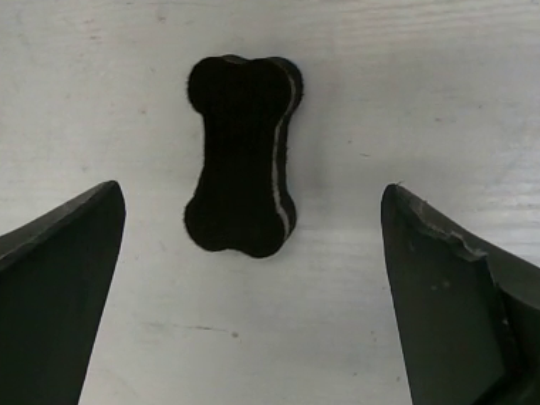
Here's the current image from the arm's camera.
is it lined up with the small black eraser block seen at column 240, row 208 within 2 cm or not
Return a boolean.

false

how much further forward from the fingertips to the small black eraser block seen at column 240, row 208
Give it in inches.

Around 1.0 in forward.

